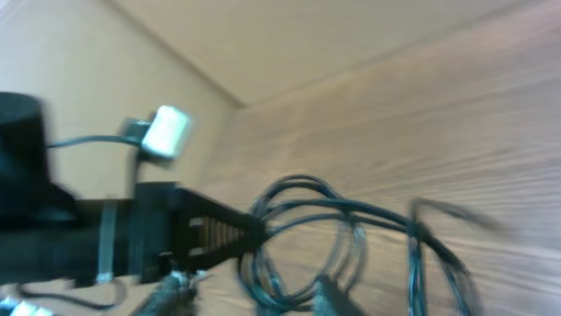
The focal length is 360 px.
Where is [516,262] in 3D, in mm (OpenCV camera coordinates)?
(246, 110, 384)

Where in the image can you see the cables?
(323, 203)

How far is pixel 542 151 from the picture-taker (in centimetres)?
42.3

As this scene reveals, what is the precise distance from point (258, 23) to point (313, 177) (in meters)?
0.370

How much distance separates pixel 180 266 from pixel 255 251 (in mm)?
63

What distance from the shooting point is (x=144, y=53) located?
3.507ft

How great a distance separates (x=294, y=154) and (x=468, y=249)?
1.424ft

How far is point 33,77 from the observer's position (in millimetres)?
909

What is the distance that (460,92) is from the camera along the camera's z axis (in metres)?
0.553

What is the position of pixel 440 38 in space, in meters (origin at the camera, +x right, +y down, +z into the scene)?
(0.281, -0.210, 0.645)

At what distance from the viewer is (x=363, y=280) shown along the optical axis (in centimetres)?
50.3

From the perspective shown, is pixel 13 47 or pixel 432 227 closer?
pixel 432 227

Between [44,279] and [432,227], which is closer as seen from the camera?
[44,279]

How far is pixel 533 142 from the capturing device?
437 millimetres

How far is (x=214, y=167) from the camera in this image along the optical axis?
3.582 ft

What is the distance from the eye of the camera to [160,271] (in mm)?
224

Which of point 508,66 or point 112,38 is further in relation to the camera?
point 112,38

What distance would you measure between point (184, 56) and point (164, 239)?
930mm
